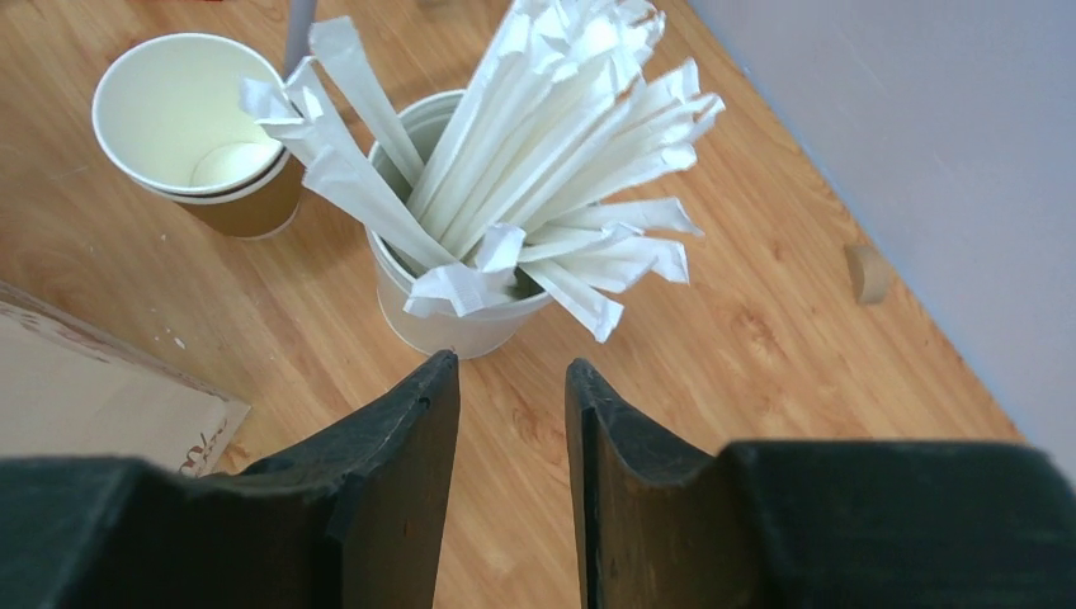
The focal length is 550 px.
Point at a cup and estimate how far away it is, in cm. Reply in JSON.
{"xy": [184, 142], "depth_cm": 31.8}
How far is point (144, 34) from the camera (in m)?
0.375
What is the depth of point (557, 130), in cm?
19.8
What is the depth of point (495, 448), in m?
0.363
